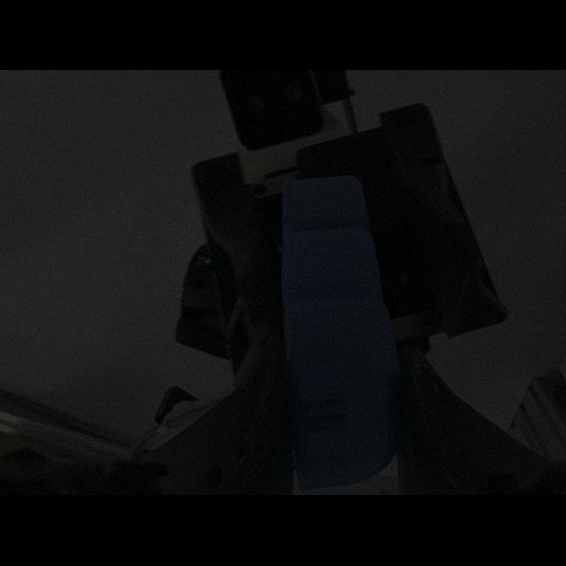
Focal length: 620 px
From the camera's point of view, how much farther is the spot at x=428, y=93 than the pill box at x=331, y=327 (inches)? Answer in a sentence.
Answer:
The spot at x=428, y=93 sits 23.2 inches further back.
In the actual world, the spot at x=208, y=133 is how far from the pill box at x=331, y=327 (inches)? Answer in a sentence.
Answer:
I'd say 26.5 inches.
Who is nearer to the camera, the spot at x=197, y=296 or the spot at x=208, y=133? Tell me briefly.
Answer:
Looks like the spot at x=197, y=296.
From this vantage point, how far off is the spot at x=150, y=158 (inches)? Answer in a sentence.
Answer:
It's about 30.9 inches away.
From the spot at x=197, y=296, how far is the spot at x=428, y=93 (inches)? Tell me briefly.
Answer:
Looks like 19.5 inches.
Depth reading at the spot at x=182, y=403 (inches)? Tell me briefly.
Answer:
22.2 inches.
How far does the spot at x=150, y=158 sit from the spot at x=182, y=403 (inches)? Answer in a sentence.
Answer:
It comes to 13.9 inches.
